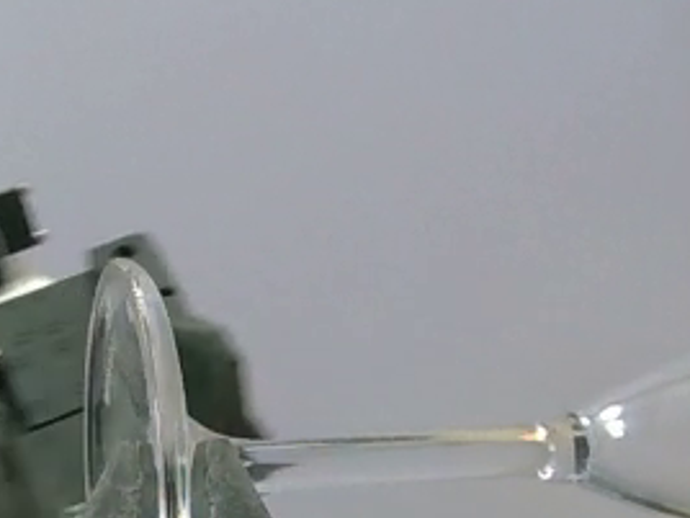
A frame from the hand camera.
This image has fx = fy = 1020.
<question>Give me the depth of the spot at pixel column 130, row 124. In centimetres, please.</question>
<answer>69.6</answer>
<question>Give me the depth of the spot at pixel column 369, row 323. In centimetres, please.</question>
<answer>73.4</answer>
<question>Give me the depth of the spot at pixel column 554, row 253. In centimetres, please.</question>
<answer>72.4</answer>
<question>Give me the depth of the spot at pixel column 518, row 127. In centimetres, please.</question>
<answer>70.3</answer>
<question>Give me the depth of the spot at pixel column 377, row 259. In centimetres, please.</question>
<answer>72.2</answer>
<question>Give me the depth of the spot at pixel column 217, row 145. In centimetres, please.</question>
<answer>70.2</answer>
